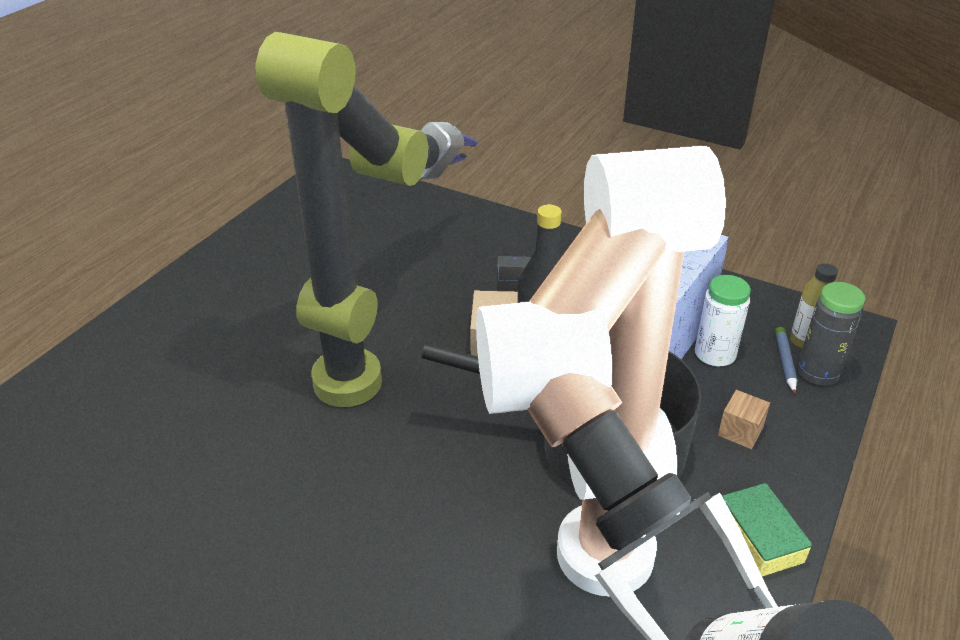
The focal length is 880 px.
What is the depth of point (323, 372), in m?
1.284
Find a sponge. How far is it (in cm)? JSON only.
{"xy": [767, 529], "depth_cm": 106.4}
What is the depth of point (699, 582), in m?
1.051
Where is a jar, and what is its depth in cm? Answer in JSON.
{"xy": [722, 320], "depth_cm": 127.8}
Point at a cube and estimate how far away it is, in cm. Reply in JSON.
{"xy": [743, 419], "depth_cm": 119.0}
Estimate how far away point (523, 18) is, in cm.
487.3
